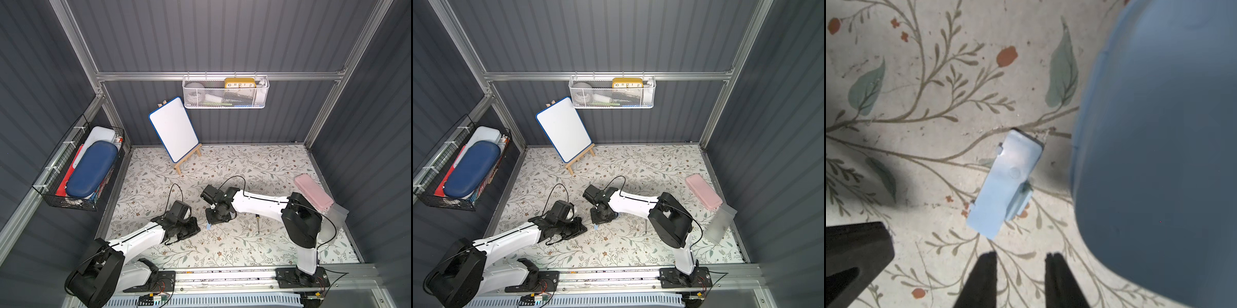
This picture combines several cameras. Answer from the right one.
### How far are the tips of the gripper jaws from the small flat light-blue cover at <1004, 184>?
40 mm

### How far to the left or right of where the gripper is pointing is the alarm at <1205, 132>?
right: 45 mm

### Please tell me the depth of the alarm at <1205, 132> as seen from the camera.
65 mm

